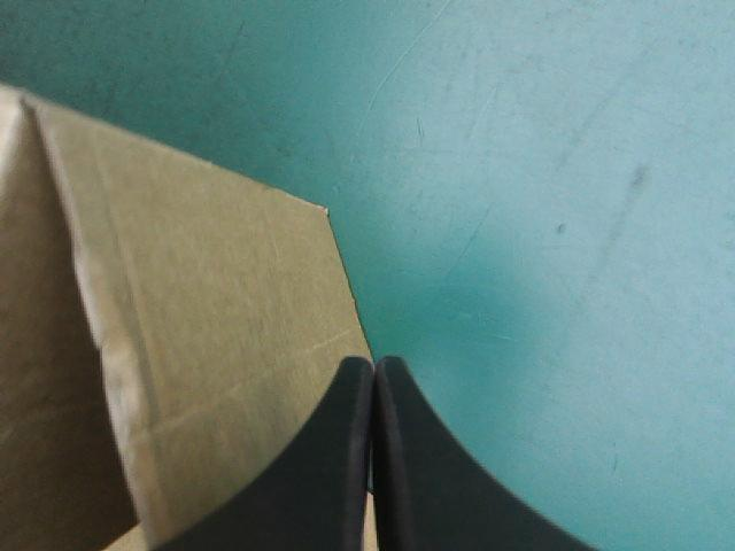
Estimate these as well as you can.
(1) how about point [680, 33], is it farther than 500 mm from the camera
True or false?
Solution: False.
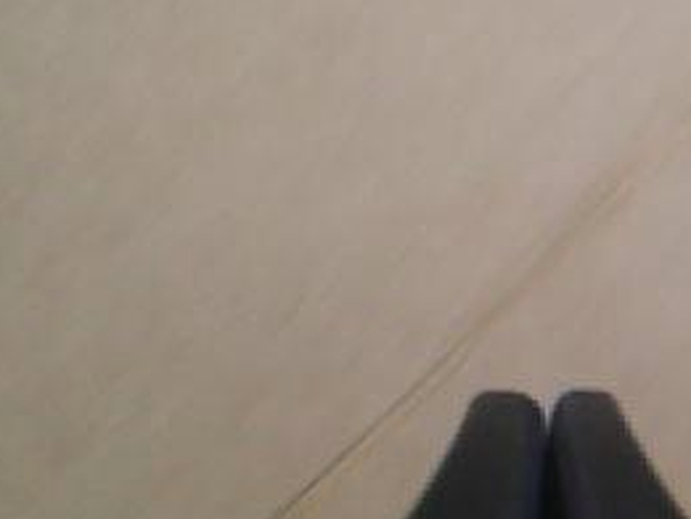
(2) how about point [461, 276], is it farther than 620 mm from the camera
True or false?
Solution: False.
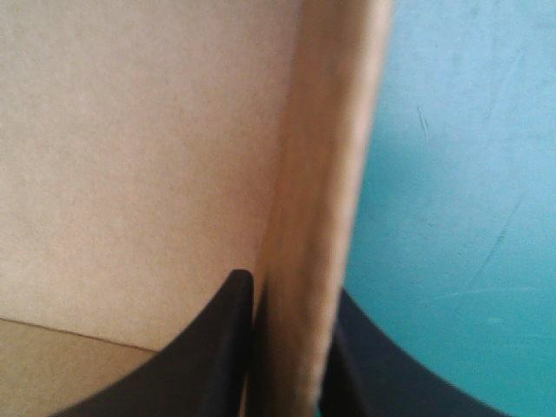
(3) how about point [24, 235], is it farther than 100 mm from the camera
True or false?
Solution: True.
